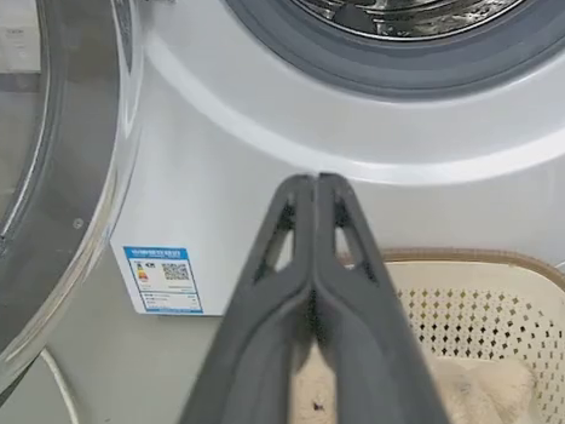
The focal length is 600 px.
From the camera, how far is point (x=529, y=231), in inches?
21.6
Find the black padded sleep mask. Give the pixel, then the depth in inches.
no black padded sleep mask in this image
camera to the washing machine seen at (x=529, y=137) distance pls
Use inches.
19.5
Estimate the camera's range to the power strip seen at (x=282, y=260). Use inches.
not in view
